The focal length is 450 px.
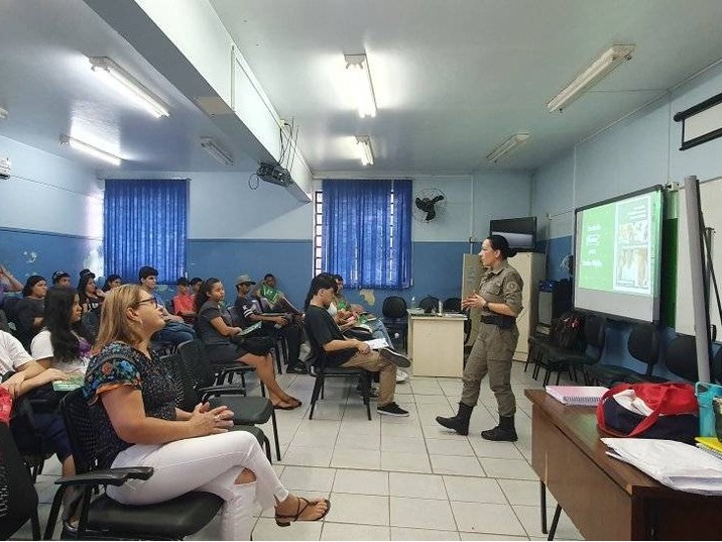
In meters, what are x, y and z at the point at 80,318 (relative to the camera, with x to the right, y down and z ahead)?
(-1.81, 0.31, 2.73)

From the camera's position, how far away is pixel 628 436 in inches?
69.5

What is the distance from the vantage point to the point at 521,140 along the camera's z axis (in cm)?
606

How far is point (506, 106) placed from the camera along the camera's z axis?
4881 millimetres

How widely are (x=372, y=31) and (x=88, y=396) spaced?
291cm

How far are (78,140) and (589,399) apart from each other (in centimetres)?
638

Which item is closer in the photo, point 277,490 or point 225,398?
point 277,490

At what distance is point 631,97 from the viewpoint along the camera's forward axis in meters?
4.74

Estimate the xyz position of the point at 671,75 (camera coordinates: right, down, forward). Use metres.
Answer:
(2.63, -1.68, 4.22)

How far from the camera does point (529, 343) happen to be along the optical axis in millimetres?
6462

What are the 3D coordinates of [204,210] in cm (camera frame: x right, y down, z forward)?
(-287, -110, 797)

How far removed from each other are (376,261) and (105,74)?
5.22 metres

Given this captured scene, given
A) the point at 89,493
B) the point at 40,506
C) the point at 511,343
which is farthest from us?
the point at 511,343

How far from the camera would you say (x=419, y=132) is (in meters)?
5.73

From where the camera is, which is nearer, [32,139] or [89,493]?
[89,493]

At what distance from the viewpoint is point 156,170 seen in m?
7.75

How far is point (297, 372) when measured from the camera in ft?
19.3

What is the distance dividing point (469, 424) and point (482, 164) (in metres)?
4.79

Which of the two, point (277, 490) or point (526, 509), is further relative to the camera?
point (526, 509)

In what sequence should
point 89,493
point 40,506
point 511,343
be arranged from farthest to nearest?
point 511,343
point 40,506
point 89,493

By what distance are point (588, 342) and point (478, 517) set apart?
134 inches

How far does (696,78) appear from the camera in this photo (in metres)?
4.25

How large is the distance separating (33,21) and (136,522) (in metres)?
3.29
